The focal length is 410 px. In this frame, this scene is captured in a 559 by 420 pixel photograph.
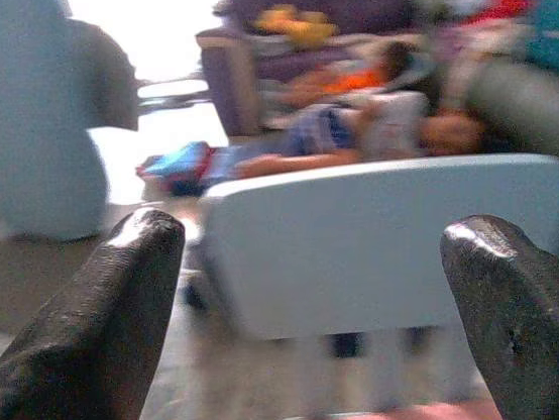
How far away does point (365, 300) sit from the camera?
0.459m

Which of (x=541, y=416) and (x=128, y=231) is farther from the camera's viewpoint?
(x=128, y=231)

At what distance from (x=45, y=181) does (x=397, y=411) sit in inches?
27.11

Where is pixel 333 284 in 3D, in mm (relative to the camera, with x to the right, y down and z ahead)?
(59, 82, 450)

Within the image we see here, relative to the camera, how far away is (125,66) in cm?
71.8

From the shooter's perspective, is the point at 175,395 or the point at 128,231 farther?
the point at 175,395

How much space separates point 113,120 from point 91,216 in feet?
0.611

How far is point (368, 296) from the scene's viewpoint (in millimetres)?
456

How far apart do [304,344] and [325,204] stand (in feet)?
0.615

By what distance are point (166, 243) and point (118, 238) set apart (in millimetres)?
11

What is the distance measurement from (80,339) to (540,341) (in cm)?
6.9

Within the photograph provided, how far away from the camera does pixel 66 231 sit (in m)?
0.784

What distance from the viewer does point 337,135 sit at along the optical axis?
1.100 m

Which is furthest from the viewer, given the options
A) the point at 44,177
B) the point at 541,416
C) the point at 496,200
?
the point at 44,177

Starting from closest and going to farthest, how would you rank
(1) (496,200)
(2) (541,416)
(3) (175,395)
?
(2) (541,416), (1) (496,200), (3) (175,395)

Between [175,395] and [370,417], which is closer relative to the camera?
[370,417]

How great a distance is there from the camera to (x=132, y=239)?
0.266 feet

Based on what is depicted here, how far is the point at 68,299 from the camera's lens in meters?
0.064

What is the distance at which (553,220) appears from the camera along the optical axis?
416 mm

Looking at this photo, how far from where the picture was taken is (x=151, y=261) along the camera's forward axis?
0.263 ft

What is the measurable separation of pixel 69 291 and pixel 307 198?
1.147ft

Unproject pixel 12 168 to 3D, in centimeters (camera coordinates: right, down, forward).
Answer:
(-48.6, -7.6, 74.7)

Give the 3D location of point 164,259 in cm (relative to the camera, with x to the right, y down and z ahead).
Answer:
(-2.5, 1.1, 8.9)
